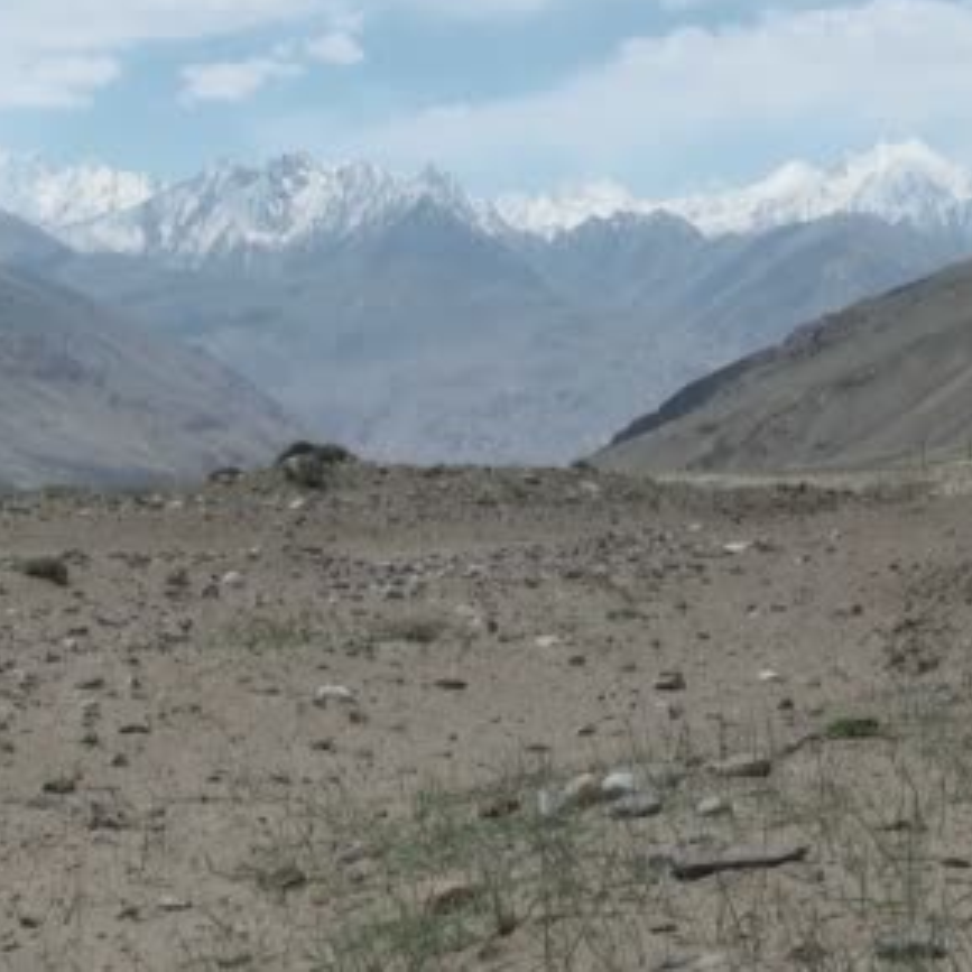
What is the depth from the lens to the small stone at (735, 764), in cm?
1054.7
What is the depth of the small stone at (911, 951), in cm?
702.0
